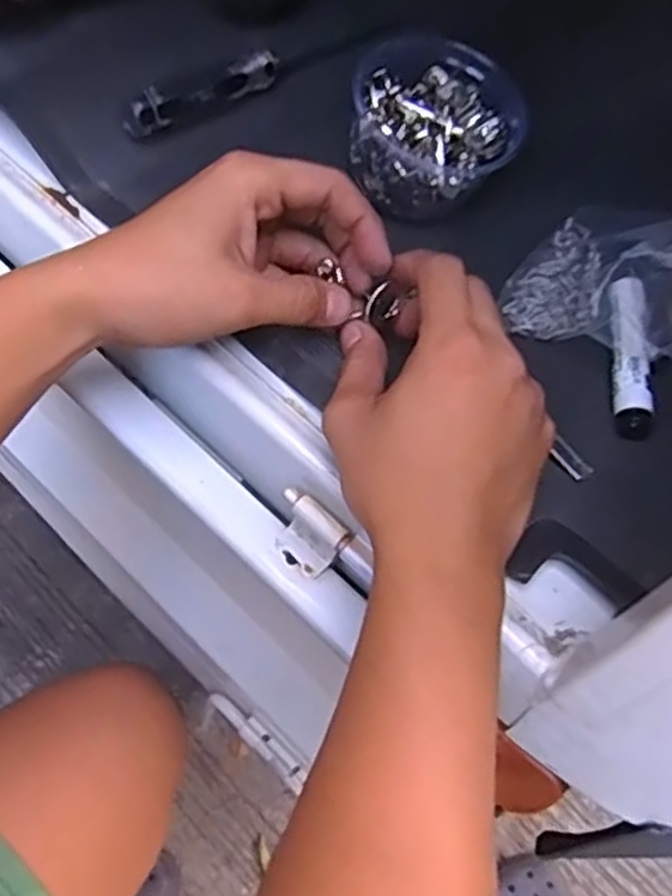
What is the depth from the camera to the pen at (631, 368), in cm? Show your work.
Edges: (625, 276), (635, 441)
Actual span parallel to the image plane ≈ 8.5 cm
Span in the image = √((635 - 625)² + (441 - 276)²) = 165 px
Focal length ≈ 800 px
Distance = focal length · actual span / span in the image = 800 · 8.5 / 165 = 41.2 cm
